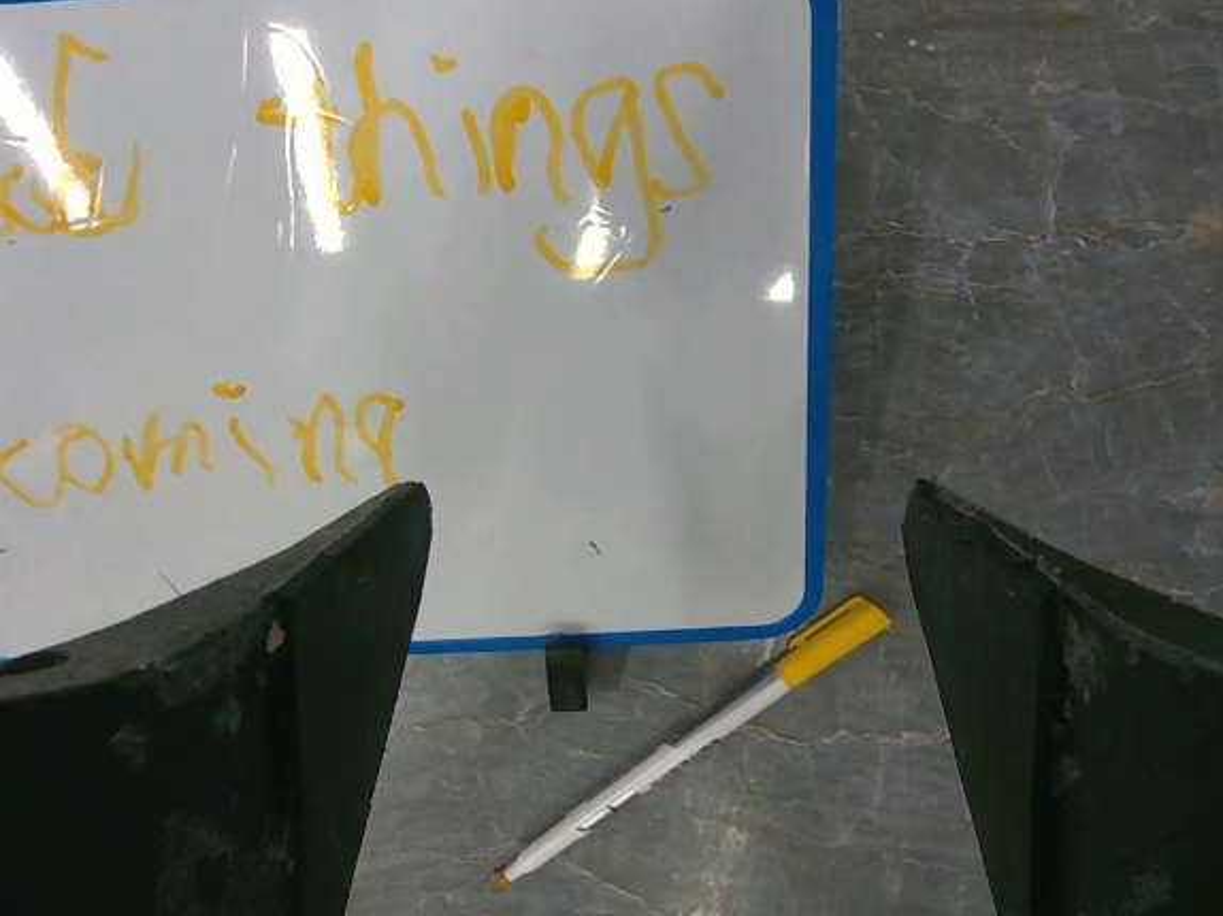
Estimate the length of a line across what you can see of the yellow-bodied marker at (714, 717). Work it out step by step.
Physical size ≈ 15.8 cm
Opposite edges: (516, 856), (874, 607)
Size in pixels = √((874 - 516)² + (856 - 607)²) = 436 px
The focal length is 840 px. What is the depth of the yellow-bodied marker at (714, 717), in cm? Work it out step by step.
Depth = focal length × physical size / size in pixels = 840 × 15.8 / 436 = 30.4 cm
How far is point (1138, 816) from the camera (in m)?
0.077
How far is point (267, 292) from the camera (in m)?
0.219
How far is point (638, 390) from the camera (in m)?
0.234
